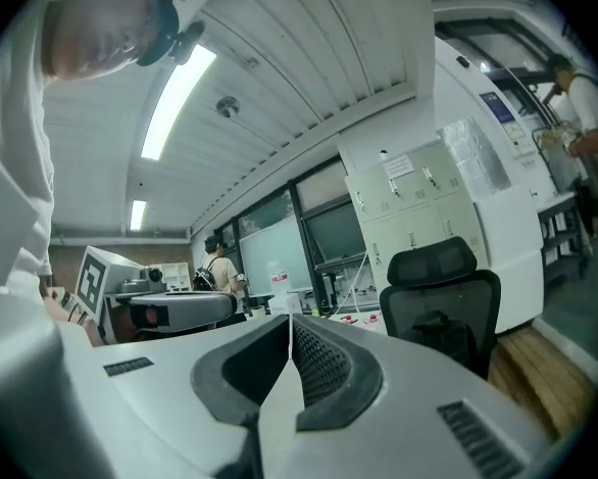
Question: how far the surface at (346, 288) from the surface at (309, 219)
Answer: About 117.4 cm.

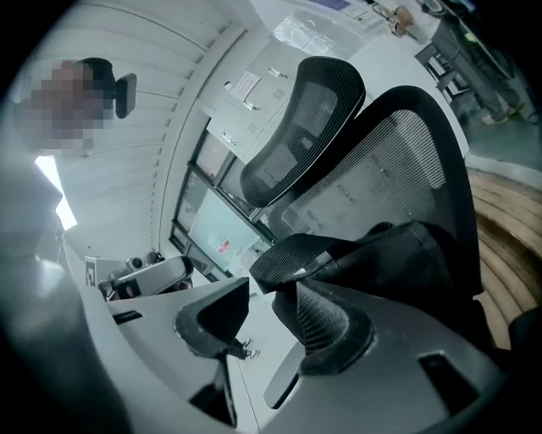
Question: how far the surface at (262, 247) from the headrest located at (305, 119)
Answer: About 216.8 cm.

